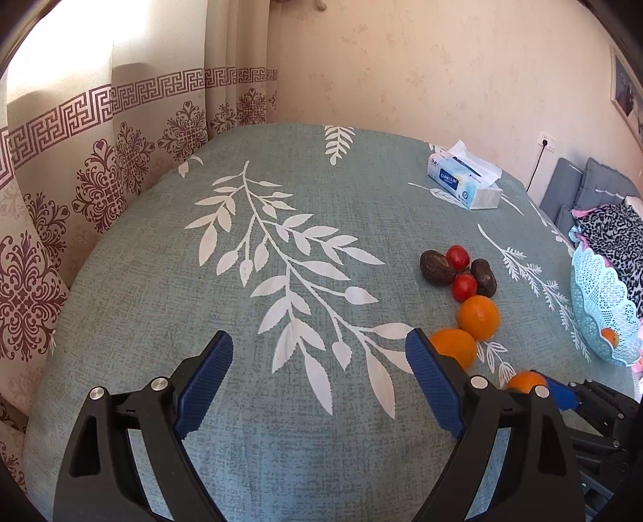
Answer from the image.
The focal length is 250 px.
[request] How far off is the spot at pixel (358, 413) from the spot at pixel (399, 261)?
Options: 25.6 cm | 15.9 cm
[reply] 15.9 cm
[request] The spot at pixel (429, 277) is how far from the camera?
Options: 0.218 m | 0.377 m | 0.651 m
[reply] 0.218 m
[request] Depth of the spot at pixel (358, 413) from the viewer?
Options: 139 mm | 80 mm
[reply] 139 mm
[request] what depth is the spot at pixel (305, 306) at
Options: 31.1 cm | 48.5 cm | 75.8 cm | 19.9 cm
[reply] 19.9 cm
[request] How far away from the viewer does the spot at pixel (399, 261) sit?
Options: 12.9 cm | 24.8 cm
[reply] 24.8 cm
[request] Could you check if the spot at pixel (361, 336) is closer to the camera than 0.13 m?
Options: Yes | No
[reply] No
